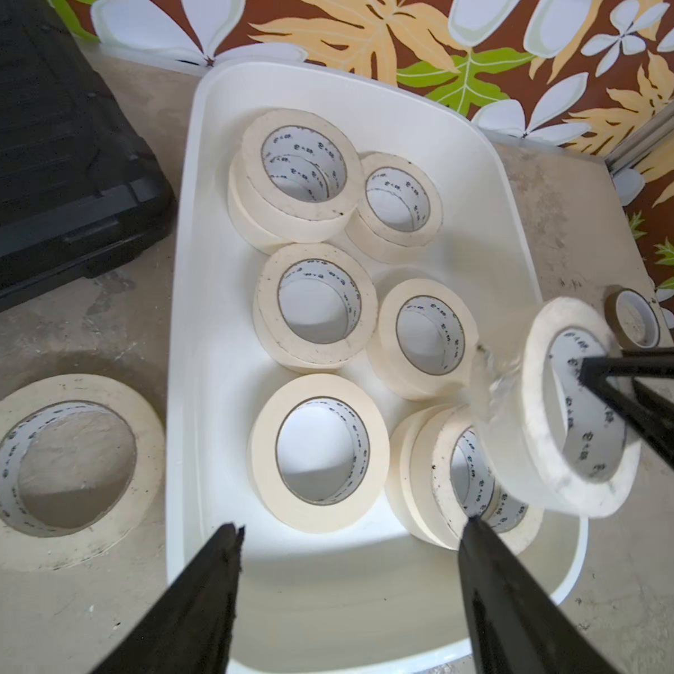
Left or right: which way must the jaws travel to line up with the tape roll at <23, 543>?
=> Hmm, left.
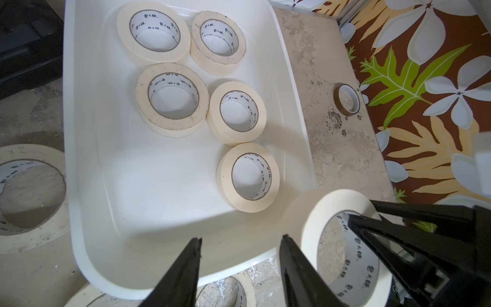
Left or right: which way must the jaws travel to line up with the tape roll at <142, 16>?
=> Hmm, left.
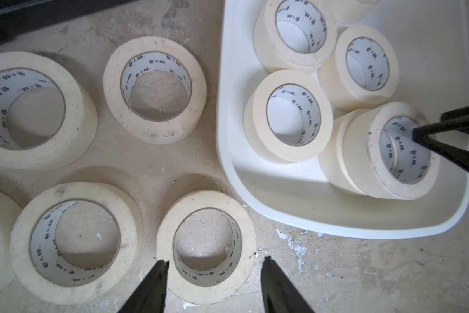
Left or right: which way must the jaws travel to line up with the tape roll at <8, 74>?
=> Hmm, left.
